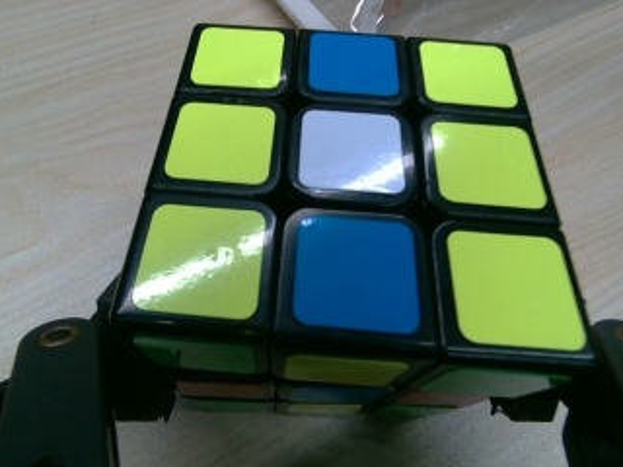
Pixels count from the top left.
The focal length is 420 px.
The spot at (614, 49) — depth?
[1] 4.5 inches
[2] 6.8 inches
2
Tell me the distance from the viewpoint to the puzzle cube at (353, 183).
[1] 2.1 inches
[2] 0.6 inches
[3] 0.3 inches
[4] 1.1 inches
1
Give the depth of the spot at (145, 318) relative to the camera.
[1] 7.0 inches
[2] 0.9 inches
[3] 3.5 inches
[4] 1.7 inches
4
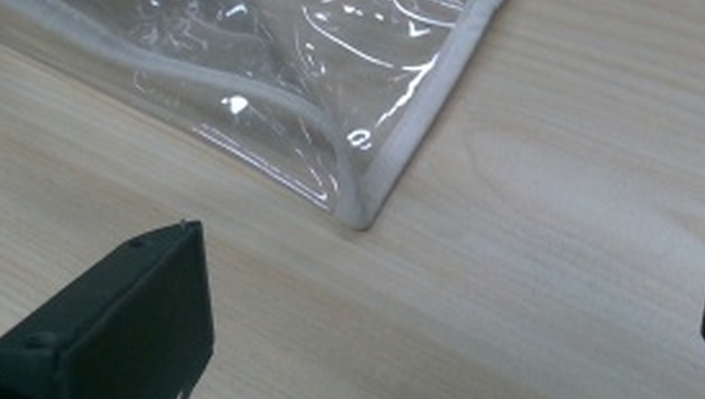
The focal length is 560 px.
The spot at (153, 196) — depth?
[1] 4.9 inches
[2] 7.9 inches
2
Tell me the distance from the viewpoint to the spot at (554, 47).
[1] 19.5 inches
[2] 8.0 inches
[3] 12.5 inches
2
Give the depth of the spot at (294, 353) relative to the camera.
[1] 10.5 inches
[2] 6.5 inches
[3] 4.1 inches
2
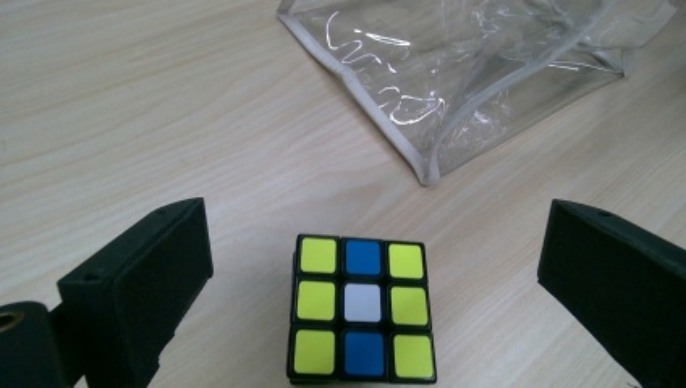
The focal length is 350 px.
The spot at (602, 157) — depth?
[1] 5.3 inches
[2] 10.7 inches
2
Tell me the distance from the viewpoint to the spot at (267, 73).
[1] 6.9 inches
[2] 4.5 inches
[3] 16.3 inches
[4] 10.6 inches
4
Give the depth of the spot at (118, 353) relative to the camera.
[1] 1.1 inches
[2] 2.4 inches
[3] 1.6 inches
2
